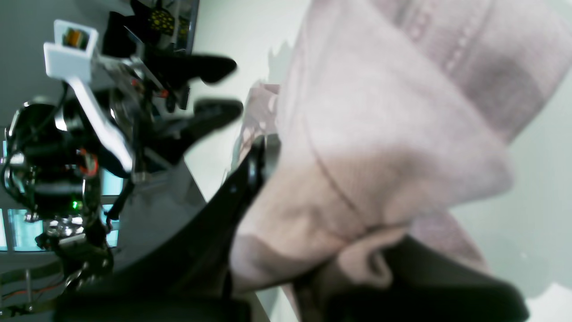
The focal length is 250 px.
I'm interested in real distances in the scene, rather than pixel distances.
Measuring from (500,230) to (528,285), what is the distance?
0.030 metres

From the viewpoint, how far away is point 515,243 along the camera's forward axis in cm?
13.8

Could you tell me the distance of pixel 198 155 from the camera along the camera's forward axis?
21.17 inches

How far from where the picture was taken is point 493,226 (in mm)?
147

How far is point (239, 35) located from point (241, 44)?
0.081 ft

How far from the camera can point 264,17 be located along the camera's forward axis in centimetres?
37.2

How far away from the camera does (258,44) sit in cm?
37.9

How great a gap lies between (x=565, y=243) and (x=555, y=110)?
0.231 ft

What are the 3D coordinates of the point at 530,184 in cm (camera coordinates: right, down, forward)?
(13.6, 1.3, 13.5)

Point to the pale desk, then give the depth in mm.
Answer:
(536, 188), 134 mm

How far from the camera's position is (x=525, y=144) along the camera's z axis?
138mm

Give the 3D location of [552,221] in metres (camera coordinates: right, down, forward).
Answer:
(0.141, 0.032, 0.128)

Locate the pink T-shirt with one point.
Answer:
(380, 134)

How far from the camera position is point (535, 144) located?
13.6cm

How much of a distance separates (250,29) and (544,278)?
44.2 centimetres

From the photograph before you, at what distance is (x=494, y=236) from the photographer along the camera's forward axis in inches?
5.74
